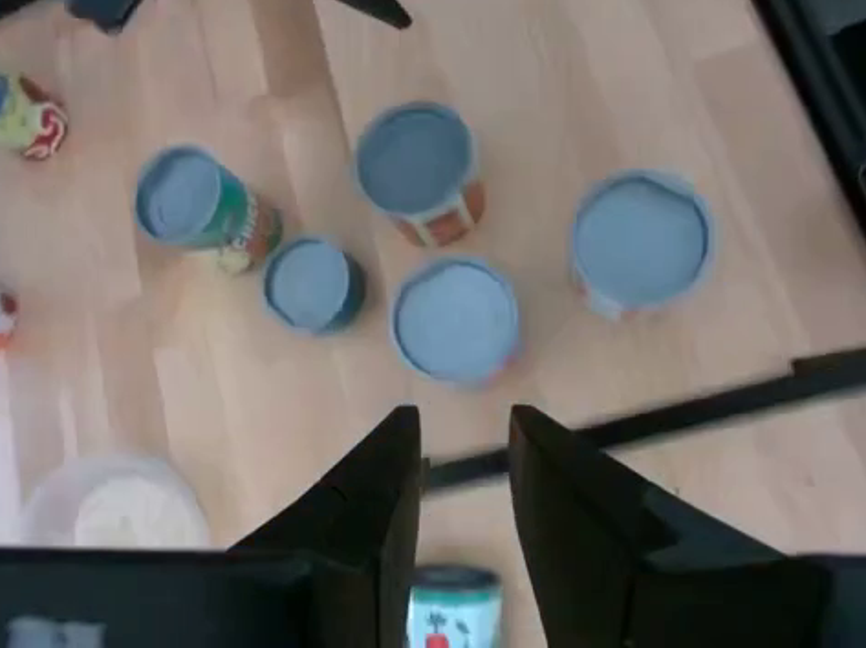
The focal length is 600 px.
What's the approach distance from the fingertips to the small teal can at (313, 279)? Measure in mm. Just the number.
287

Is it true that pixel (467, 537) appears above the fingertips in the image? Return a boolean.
false

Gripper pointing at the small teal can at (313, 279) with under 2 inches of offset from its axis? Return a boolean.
false

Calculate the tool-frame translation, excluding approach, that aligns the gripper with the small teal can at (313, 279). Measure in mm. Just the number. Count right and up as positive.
[-73, -52]

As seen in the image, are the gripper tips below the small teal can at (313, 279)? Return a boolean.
true

